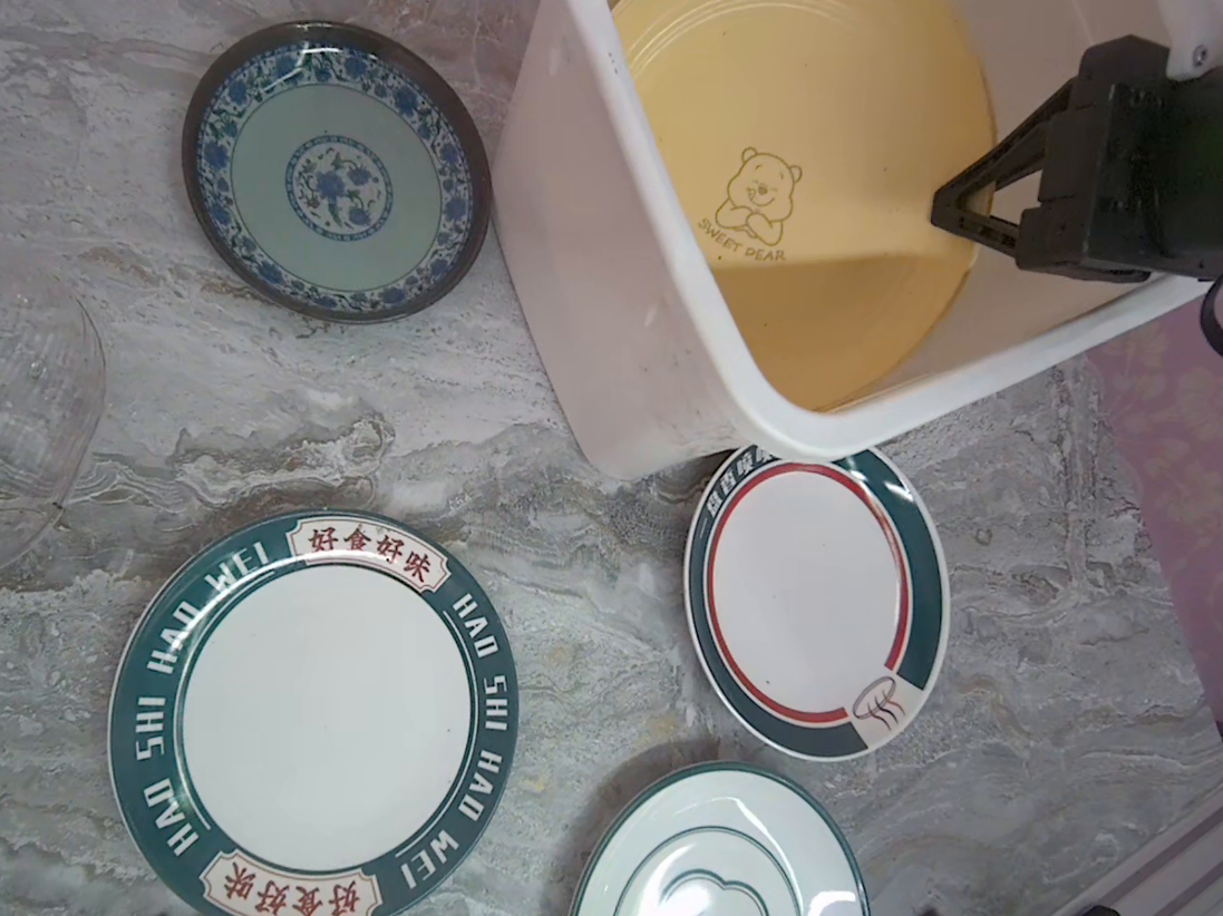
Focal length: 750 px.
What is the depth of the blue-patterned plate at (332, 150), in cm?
39.8
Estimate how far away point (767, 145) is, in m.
0.359
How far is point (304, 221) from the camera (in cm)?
38.5
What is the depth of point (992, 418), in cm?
51.5
